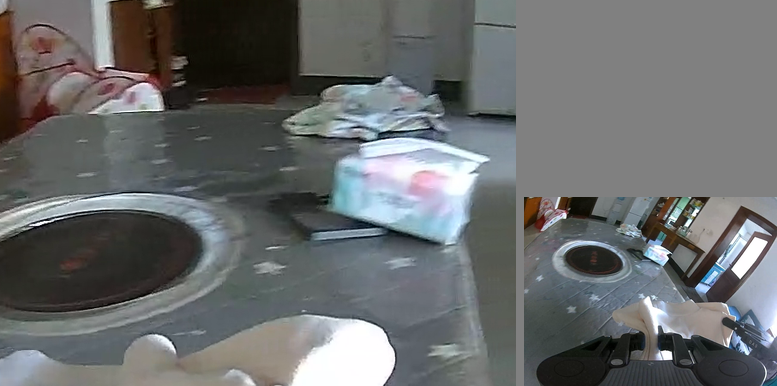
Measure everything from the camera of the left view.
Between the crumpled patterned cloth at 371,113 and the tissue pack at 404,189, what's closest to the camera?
The tissue pack

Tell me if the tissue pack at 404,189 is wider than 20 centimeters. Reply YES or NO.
NO

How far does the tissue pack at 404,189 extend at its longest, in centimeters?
About 12.6 centimeters

